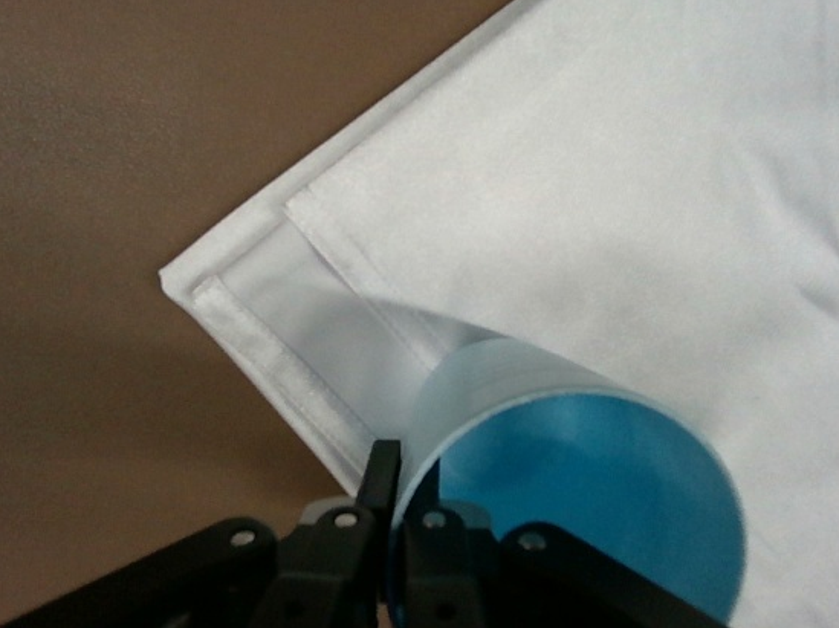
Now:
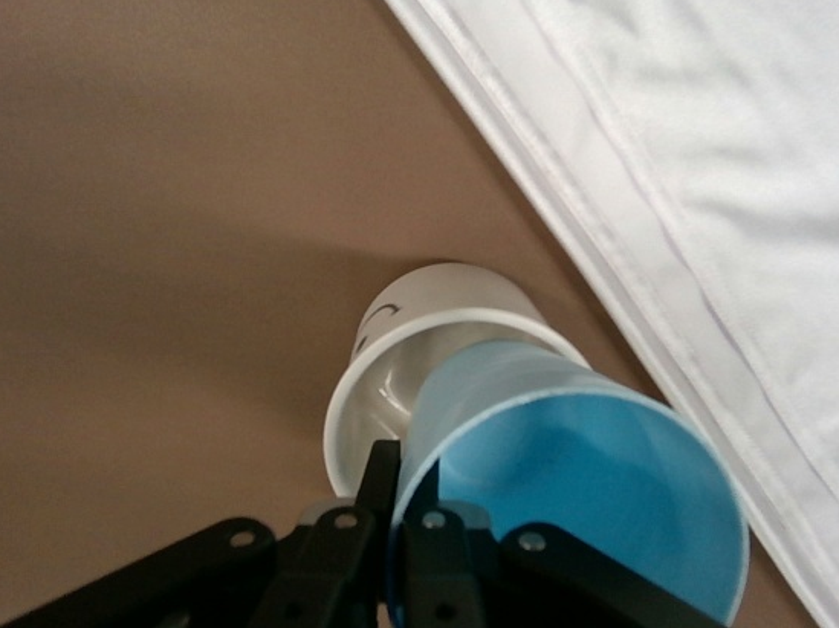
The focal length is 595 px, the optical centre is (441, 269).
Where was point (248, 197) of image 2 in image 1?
out of view
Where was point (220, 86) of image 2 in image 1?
out of view
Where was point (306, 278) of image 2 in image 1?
out of view
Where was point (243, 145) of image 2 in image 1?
out of view
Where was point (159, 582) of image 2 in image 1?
on the gripper
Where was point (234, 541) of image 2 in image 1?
on the gripper
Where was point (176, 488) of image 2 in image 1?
out of view
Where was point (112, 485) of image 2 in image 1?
out of view
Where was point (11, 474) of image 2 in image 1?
out of view
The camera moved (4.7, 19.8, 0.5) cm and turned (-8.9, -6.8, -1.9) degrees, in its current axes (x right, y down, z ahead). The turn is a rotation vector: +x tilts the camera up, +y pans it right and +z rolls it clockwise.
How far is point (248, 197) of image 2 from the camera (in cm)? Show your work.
In image 1: out of view, so can't triangulate
Estimated depth ≈ 25.2 cm
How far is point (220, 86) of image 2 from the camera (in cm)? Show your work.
In image 1: out of view, so can't triangulate
Estimated depth ≈ 24.1 cm
